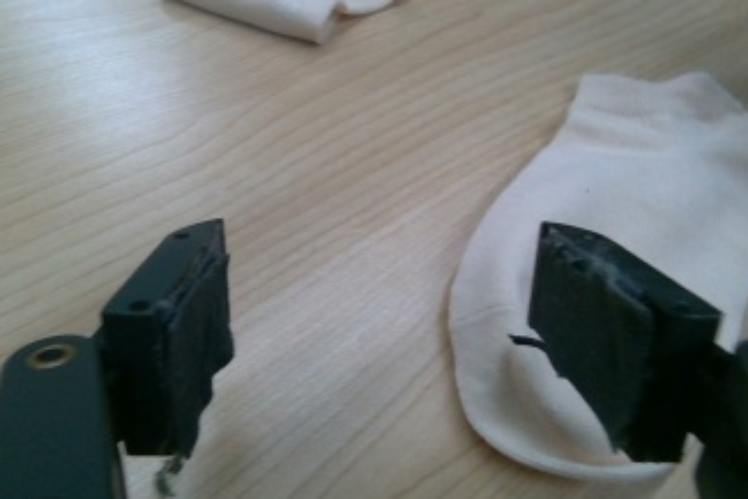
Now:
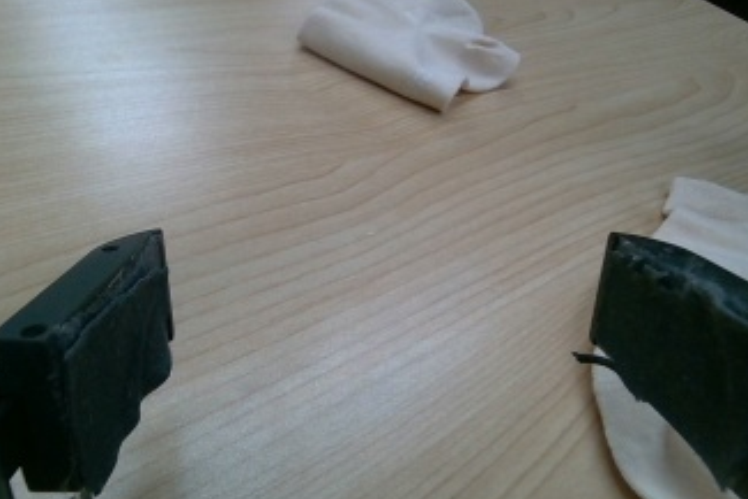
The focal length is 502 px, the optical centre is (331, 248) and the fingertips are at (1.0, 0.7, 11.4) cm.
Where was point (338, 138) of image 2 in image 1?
[195, 92]
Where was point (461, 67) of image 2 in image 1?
out of view
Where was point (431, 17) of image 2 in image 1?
out of view
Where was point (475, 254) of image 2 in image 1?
[337, 196]
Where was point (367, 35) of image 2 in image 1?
out of view
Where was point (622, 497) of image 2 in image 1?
[467, 441]
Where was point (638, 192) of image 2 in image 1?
[541, 98]
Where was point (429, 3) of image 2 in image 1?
out of view
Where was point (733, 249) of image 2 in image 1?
[635, 148]
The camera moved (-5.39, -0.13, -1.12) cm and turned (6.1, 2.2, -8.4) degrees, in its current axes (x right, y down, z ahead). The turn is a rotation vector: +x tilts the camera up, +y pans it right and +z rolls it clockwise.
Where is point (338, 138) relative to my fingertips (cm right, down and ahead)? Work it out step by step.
Match in image 1: (195, 92)
Lens distortion: small
With the camera's turn undone = (195, 92) rotated by (-6.1, -2.2, 8.4) degrees = (198, 128)
Disparity in x = 198 - 338 = -140 px
Pixels from centre = 198 - 331 = -133 px
Depth = (focal length * move right - pixels from centre * move ahead) / disparity = (502 * (-5.39) - (-133) * (-1.12)) / (-140) = (-2705.78 - 148.96) / (-140) = -2854.74 / (-140) = 20.4 cm
Right of the camera = (x - centre x) * depth / focal length = (338 - 331) * 20.4 / 502 = 0.3 cm
Down from the camera = (y - centre y) * depth / focal length = (138 - 248) * 20.4 / 502 = -4.5 cm
Offset = (right, down, depth) - fingertips = (0.3, -4.5, 20.4) - (1.0, 0.7, 11.4) = (-0.7, -5.2, 9.0) cm
Between the fingers? no
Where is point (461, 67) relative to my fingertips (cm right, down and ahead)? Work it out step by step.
Match in image 1: out of view, so can't triangulate
Depth by eye: about 25.4 cm
Right of the camera = (x - centre x) * depth / focal length = (461 - 331) * 25.4 / 502 = 6.6 cm
Down from the camera = (y - centre y) * depth / focal length = (67 - 248) * 25.4 / 502 = -9.2 cm
Offset = (right, down, depth) - fingertips = (6.6, -9.2, 25.4) - (1.0, 0.7, 11.4) = (5.6, -9.9, 14.0) cm
Between the fingers? no
